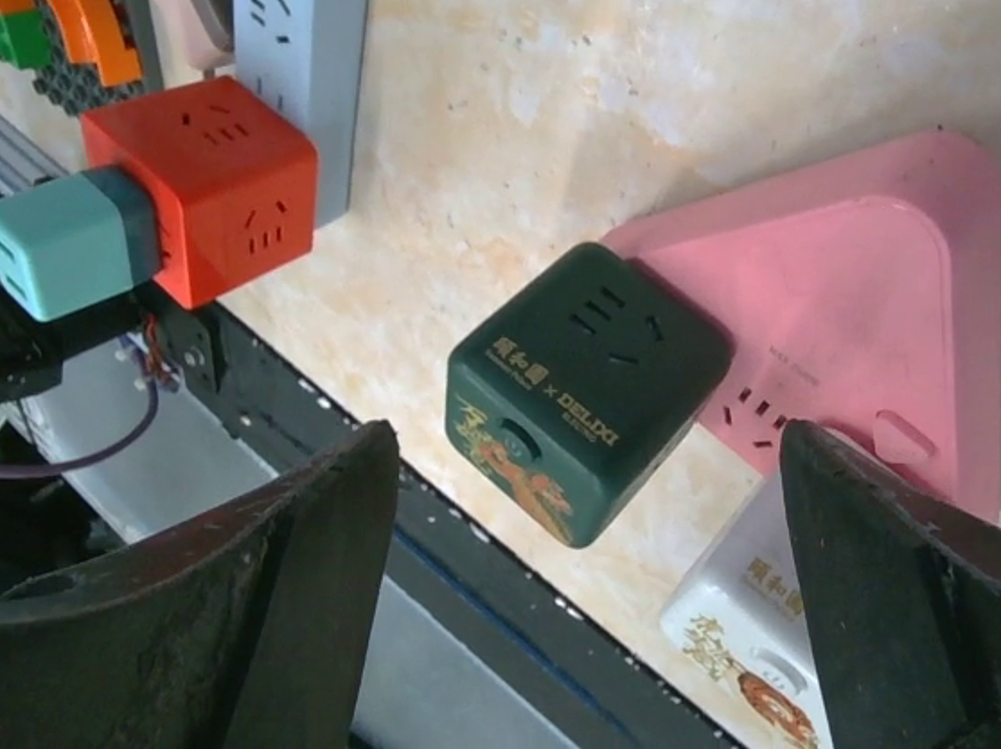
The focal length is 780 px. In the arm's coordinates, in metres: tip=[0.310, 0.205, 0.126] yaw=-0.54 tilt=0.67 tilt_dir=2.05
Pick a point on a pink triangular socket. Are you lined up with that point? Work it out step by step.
Pink triangular socket: pixel (856, 268)
Going straight down, the gripper lands at: (749, 291)
Error right in the image ≈ 0.027 m
Error up in the image ≈ 0.016 m
Image right, in the arm's axes = (cos(yaw), sin(yaw)) = (cos(-0.54), sin(-0.54)) = (0.858, -0.514)
Image up, in the arm's axes = (-sin(yaw), cos(yaw)) = (0.514, 0.858)
Move = error right × image right + error up × image up = 0.027 × (0.858, -0.514) + 0.016 × (0.514, 0.858) = (0.031, 0.000) m
Target = tip + move = (0.310, 0.205) + (0.031, 0.000) = (0.341, 0.205) m
Distance to move = √(0.031² + 0.000²) = 0.031 m
Lined up (within 0.02 m)? 0.031 ≥ 0.02, so no
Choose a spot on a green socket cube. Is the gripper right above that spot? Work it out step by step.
Green socket cube: pixel (577, 358)
Going straight down, the gripper lands at: (749, 291)
Error right in the image ≈ -0.031 m
Error up in the image ≈ -0.015 m
Image right, in the arm's axes = (cos(yaw), sin(yaw)) = (cos(-0.54), sin(-0.54)) = (0.858, -0.514)
Image up, in the arm's axes = (-sin(yaw), cos(yaw)) = (0.514, 0.858)
Move = error right × image right + error up × image up = -0.031 × (0.858, -0.514) + (-0.015) × (0.514, 0.858) = (-0.034, 0.003) m
Target = tip + move = (0.310, 0.205) + (-0.034, 0.003) = (0.276, 0.208) m
Distance to move = √((-0.034)² + 0.003²) = 0.034 m
Lined up (within 0.02 m)? 0.034 ≥ 0.02, so no
